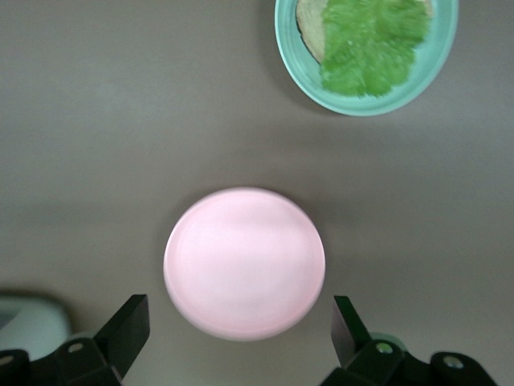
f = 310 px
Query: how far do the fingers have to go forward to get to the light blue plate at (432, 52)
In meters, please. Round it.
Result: 0.21m
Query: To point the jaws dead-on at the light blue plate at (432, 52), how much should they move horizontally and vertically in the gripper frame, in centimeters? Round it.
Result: Right 21cm; up 21cm
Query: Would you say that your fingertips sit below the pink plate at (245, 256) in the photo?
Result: Yes
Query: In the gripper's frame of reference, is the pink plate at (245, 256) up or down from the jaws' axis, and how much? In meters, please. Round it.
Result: Down 0.04m
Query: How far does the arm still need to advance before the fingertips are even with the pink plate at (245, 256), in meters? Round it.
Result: 0.24m
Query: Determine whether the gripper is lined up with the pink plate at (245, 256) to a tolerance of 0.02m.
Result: No
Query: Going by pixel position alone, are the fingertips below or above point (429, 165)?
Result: Below
